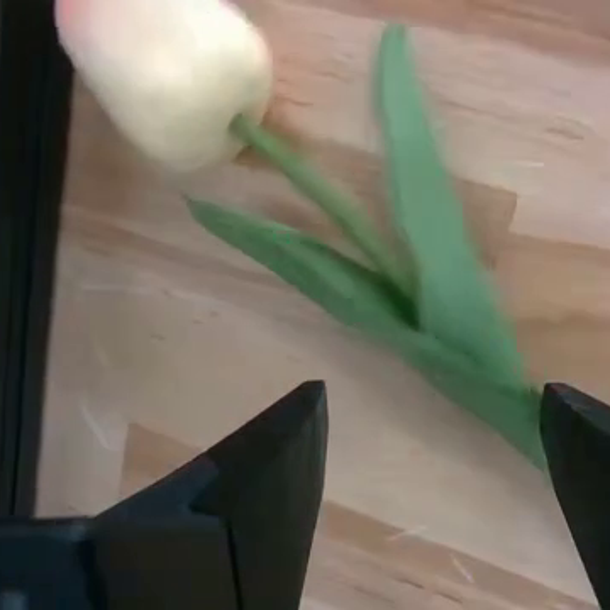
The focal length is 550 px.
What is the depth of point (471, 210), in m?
0.141
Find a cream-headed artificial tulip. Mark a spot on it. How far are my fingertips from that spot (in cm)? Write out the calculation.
Where the fingertips would meet: pixel (437, 406), depth: about 11.0 cm
Cream-headed artificial tulip: pixel (165, 77), depth: about 12.2 cm
Forward = object depth - fingertip depth = 12.2 - 11.0 = 1.2 cm
Right of the fingertips: about -6.0 cm
Down from the fingertips: about -7.1 cm
Distance = sqrt(forward^2 + right^2 + down^2) = sqrt(1.2^2 + (-6.0)^2 + (-7.1)^2) = 9.4 cm
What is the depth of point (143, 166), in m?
0.156
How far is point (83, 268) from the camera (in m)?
0.171
